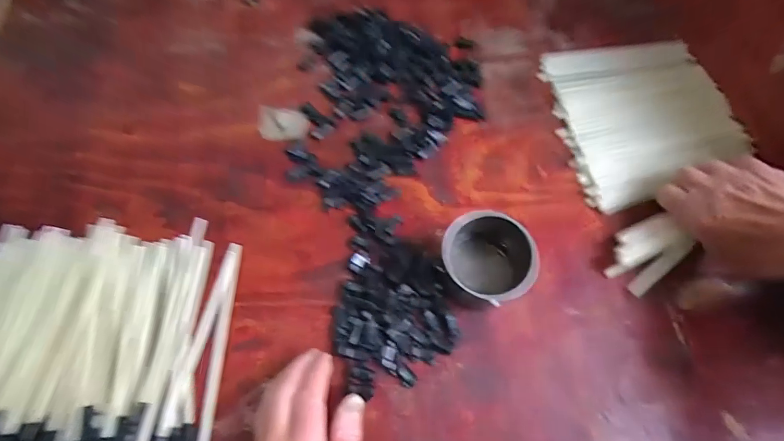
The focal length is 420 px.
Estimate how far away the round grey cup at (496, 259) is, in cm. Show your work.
Edges: (441, 258), (539, 258)
Real span ~ 9.0 cm
Apparent span = 539 - 441 = 98 px
Distance = focal length * real span / apparent span = 420 * 9.0 / 98 = 38.6 cm
